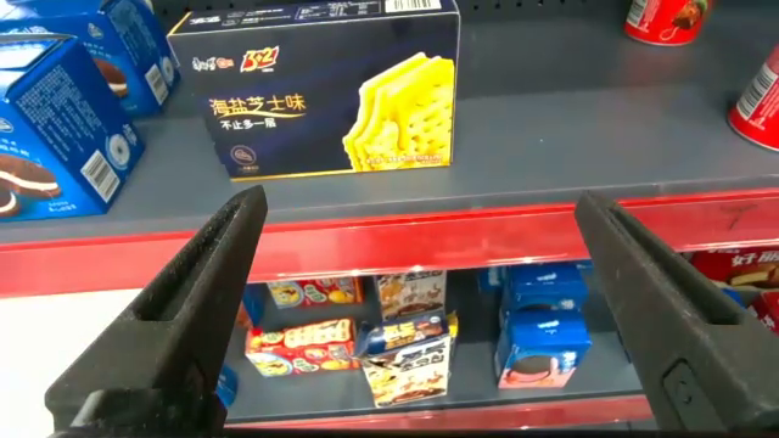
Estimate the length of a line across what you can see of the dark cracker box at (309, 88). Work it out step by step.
Real span ≈ 15.9 cm
Opposite edges: (195, 96), (455, 78)
Span in pixels = √((455 - 195)² + (96 - 78)²) = 261 px
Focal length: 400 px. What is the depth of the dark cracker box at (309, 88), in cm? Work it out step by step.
Distance = focal length · real span / span in pixels = 400 · 15.9 / 261 = 24.4 cm
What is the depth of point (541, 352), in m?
0.498
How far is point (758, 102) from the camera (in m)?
0.274
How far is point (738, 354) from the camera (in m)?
0.071
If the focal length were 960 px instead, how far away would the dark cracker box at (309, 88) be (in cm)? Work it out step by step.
Distance = focal length · real span / span in pixels = 960 · 15.9 / 261 = 58.5 cm
